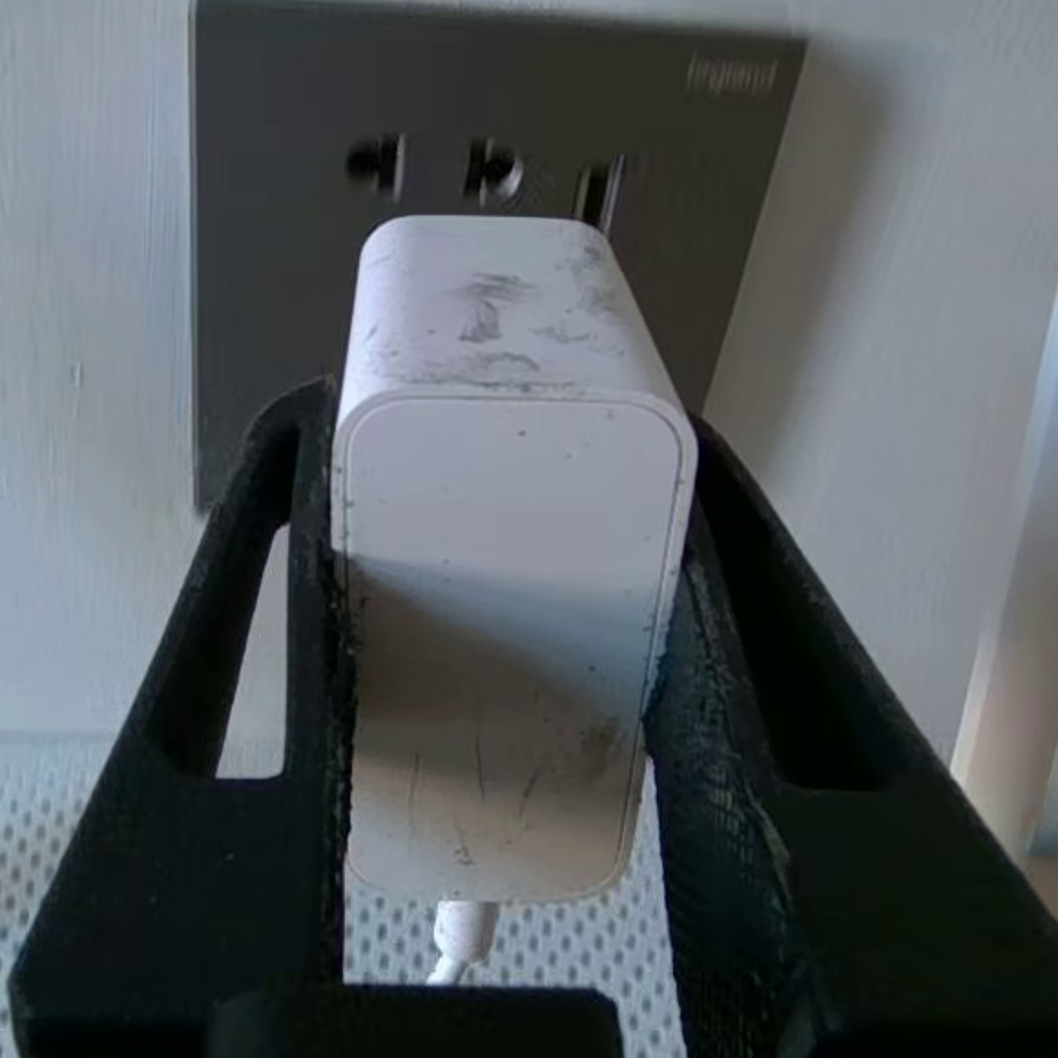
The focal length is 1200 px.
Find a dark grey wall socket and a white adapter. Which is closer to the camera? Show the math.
Dark grey wall socket: at (383, 112), depth ≈ 18.1 cm
White adapter: at (513, 446), depth ≈ 9.3 cm
Compare the depths: 9.3 < 18.1
Answer: white adapter
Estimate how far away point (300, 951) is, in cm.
6.8
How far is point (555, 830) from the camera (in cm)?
11.3
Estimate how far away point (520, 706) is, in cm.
10.5
